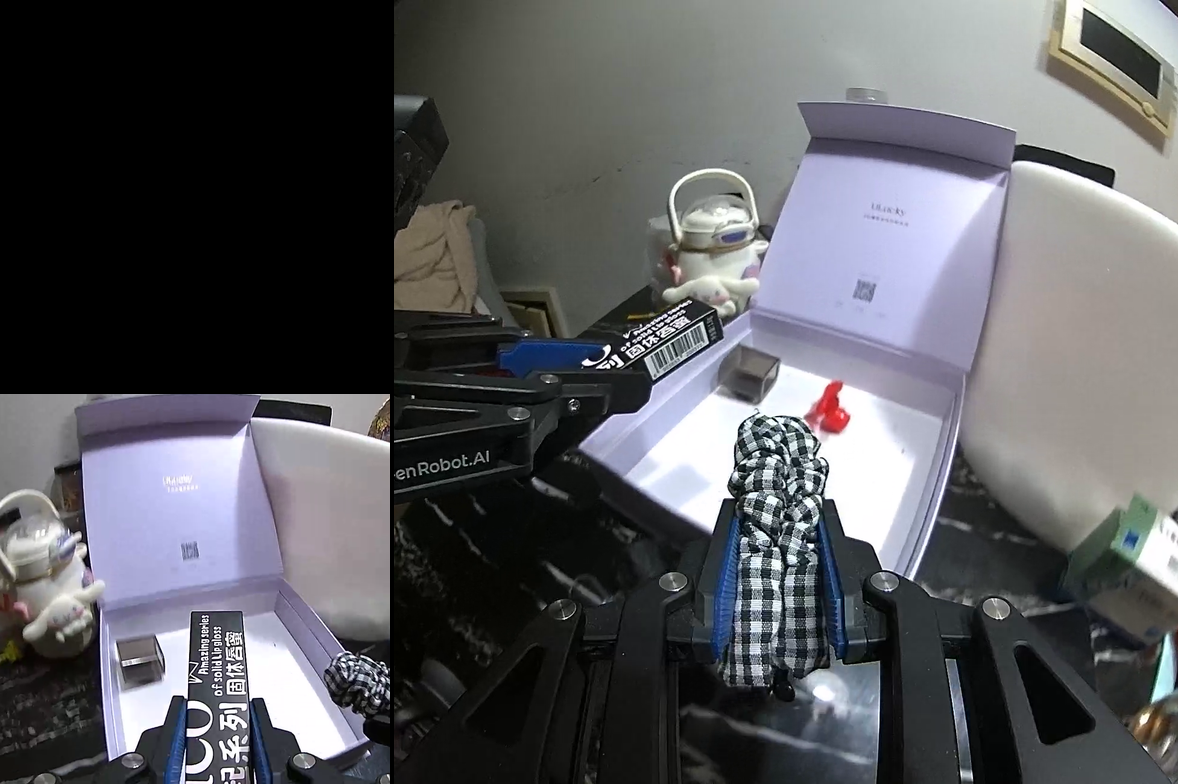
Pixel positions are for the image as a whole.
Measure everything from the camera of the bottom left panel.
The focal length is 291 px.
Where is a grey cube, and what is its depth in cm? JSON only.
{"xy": [140, 658], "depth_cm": 28.1}
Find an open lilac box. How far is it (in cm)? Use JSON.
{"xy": [315, 632], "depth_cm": 30.4}
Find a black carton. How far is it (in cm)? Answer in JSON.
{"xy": [218, 689], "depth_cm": 11.7}
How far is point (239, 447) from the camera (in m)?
0.324
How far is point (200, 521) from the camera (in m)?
0.320
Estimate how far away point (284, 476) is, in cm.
30.2
